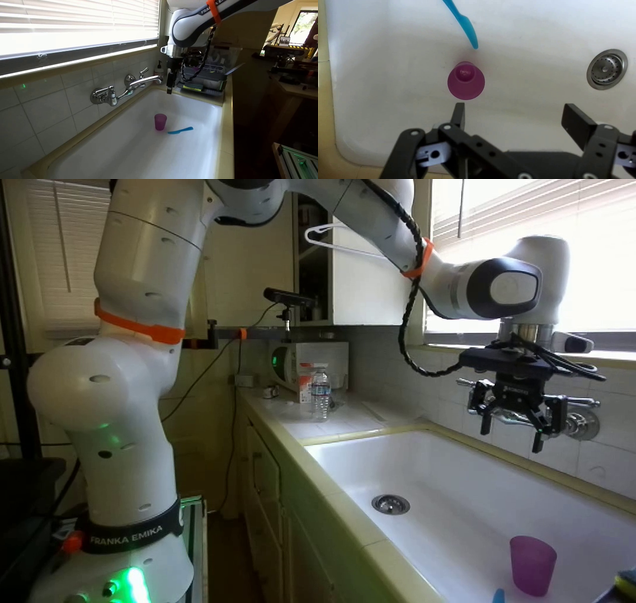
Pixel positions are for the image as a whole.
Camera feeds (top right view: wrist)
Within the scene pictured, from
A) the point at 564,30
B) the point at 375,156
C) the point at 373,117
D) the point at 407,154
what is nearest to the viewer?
the point at 407,154

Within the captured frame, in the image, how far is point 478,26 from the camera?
16.25 inches

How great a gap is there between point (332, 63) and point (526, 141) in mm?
481

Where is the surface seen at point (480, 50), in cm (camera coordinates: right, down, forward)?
(0.4, -9.5, 43.3)

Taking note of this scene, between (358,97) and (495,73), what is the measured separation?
0.973 feet

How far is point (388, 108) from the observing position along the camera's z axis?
431mm

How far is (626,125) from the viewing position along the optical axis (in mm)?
541

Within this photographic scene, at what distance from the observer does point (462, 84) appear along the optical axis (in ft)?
1.47

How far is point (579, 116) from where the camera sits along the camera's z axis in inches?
5.23

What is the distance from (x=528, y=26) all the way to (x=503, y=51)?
0.258ft

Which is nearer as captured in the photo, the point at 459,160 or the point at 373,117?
the point at 459,160

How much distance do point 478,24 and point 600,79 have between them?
357mm

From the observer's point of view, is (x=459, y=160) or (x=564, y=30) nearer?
(x=459, y=160)

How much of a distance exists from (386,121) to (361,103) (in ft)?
0.25

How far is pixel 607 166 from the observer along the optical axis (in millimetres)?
75

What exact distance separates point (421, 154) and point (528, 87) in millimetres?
412

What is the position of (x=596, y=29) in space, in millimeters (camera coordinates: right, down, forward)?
(281, -145, 434)

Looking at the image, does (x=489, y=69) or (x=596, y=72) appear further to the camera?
(x=596, y=72)

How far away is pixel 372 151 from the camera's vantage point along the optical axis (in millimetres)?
351

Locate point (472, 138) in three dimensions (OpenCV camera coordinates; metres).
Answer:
(-0.003, 0.026, 0.096)

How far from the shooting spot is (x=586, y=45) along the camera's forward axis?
449 millimetres

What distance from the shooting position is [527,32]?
0.43m

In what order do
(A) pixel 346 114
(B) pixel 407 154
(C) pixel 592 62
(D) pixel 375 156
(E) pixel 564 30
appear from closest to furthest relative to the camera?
(B) pixel 407 154 < (A) pixel 346 114 < (D) pixel 375 156 < (E) pixel 564 30 < (C) pixel 592 62
